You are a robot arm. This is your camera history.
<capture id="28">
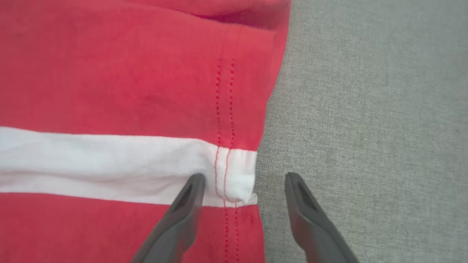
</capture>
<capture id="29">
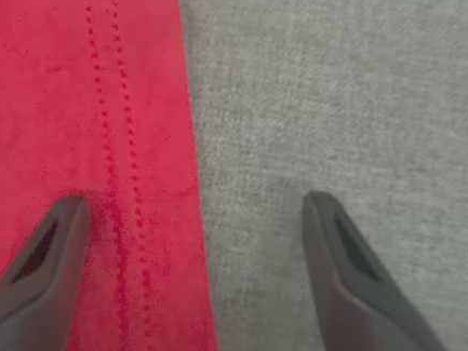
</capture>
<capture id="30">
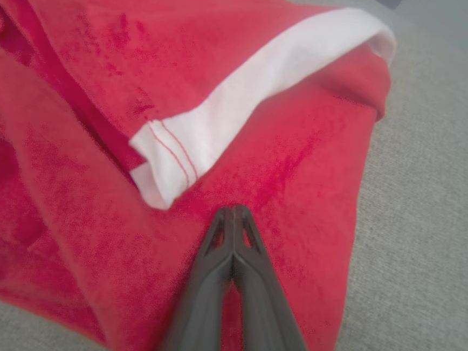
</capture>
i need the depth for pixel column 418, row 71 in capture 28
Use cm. 13.3
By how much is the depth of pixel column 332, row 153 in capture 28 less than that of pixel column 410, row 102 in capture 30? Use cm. 3.8
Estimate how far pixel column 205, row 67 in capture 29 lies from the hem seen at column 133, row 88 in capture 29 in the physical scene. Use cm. 1.5
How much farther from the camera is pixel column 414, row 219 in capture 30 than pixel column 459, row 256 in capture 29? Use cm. 2.6
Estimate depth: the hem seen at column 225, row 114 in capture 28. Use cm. 9.4
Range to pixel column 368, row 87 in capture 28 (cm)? 12.9
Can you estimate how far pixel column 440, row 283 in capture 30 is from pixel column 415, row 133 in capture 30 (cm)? 7.7
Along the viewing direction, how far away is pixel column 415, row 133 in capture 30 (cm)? 14.6
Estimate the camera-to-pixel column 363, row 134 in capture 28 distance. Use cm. 11.9
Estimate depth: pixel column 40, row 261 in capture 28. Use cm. 9.4
